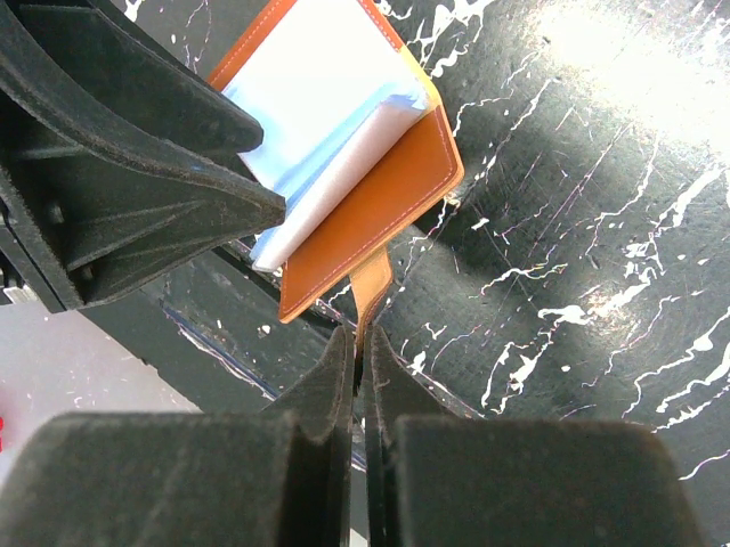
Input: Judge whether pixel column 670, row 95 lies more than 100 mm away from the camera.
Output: Yes.
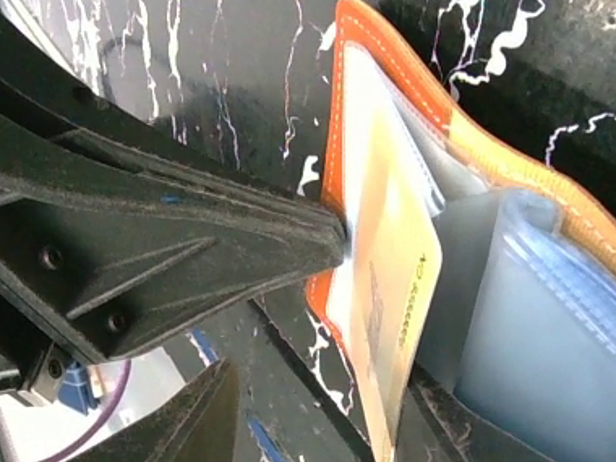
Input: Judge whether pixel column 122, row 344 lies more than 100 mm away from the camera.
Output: Yes.
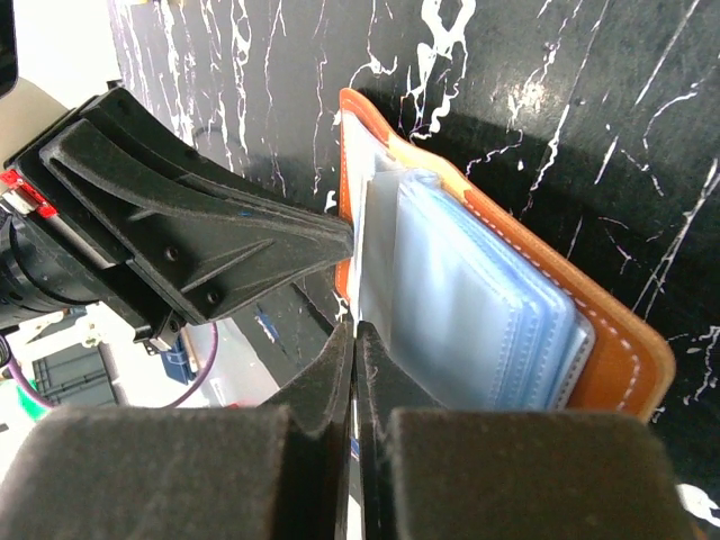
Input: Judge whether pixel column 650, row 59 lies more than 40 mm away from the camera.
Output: Yes.
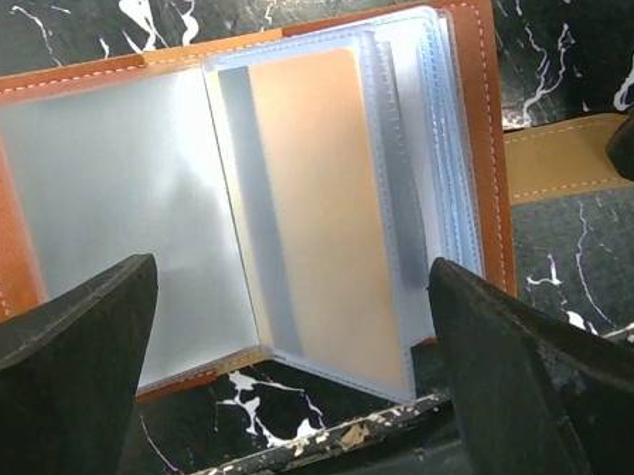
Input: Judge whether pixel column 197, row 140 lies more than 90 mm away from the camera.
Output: Yes.
